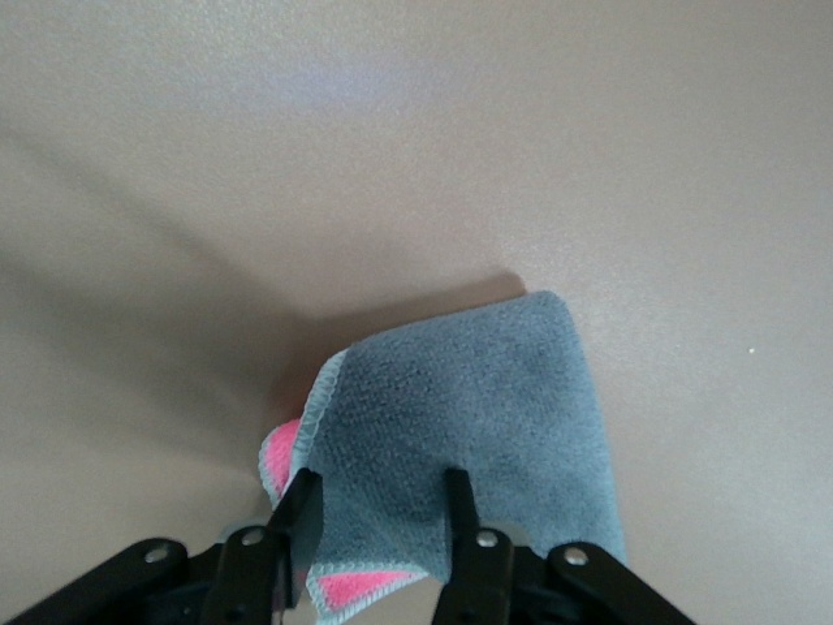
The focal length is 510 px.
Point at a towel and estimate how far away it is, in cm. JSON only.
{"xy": [482, 391], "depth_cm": 15.5}
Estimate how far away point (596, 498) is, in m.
0.175
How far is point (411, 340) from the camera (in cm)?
15.3
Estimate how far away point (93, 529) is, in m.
0.164
